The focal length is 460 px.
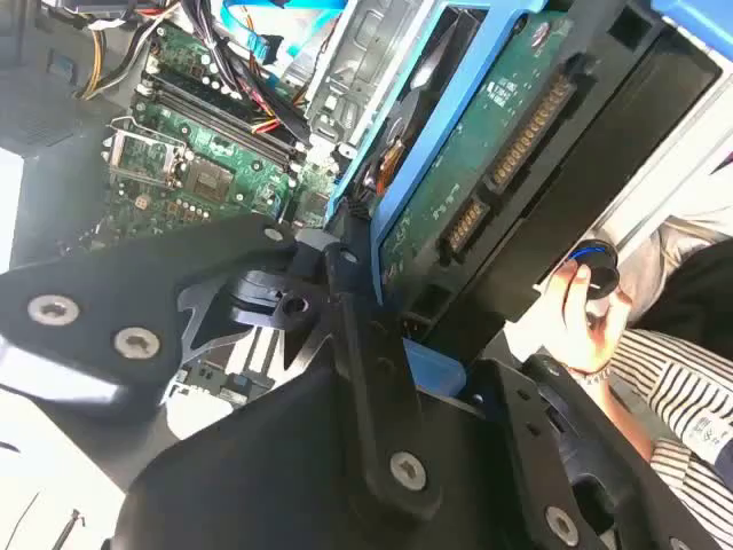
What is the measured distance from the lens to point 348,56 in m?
0.278

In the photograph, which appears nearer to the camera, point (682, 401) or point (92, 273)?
point (92, 273)

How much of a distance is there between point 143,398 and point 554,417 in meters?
0.087

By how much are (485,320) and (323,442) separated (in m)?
0.058

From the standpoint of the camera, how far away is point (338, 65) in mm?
281

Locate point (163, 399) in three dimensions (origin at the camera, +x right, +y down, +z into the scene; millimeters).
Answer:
(-29, 18, 66)

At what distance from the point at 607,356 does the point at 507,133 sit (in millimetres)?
529

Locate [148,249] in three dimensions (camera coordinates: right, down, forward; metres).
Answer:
(-0.040, -0.004, 0.085)

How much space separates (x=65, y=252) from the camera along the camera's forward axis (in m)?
0.452

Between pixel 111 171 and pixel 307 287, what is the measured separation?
0.416m

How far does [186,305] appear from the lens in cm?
8.4

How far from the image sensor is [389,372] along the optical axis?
79mm

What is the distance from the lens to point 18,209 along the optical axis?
0.334 metres

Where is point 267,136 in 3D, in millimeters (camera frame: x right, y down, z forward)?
(-91, -129, 429)

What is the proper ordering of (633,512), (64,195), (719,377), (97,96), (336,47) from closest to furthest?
(633,512) < (336,47) < (64,195) < (97,96) < (719,377)

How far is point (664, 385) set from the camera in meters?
0.717

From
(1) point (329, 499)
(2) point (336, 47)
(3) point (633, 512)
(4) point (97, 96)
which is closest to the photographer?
(1) point (329, 499)

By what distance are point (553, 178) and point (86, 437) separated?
0.306 feet

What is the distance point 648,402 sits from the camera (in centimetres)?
71.9

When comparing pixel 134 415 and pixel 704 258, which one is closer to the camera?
pixel 134 415

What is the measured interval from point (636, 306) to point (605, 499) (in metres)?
0.780

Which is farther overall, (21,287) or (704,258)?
(704,258)

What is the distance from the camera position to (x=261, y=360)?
0.488 m
